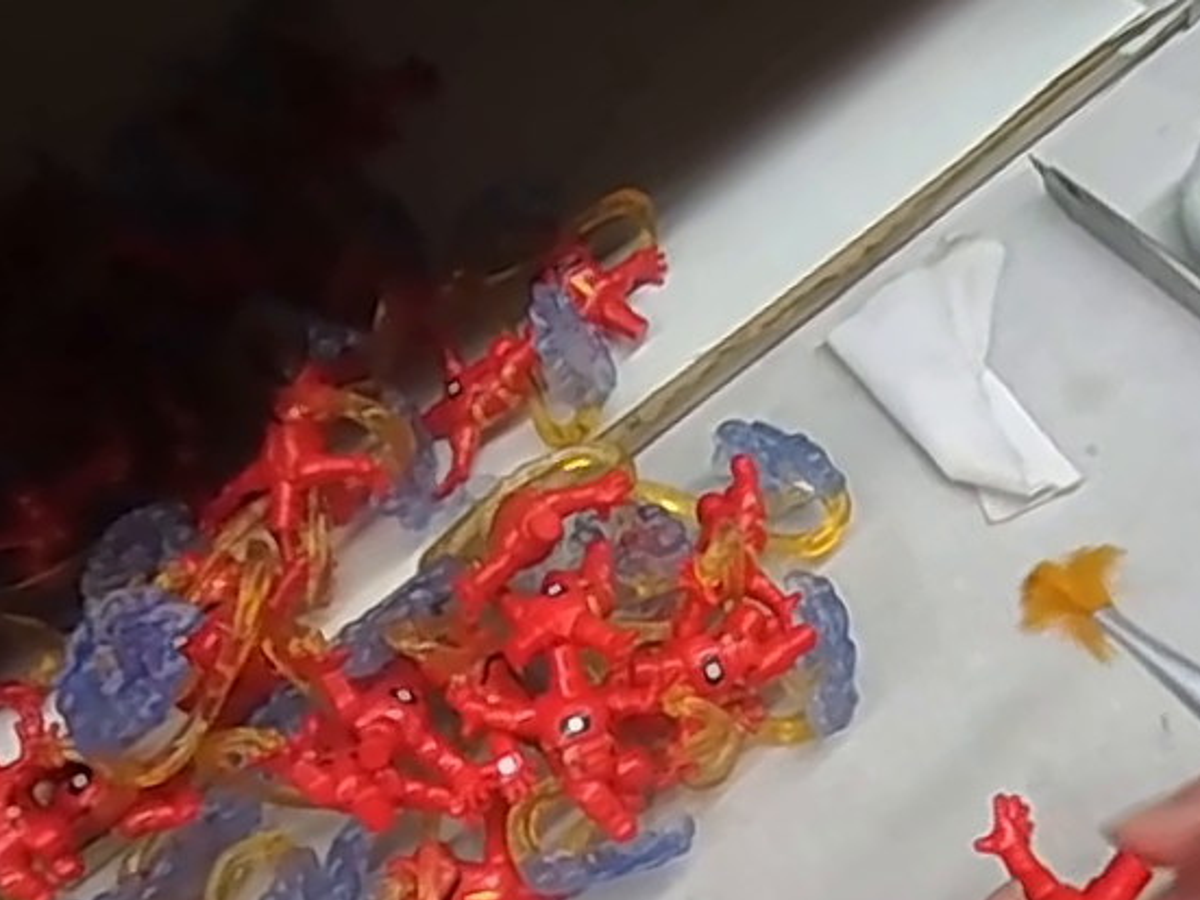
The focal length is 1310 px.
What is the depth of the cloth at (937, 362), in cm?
35.6
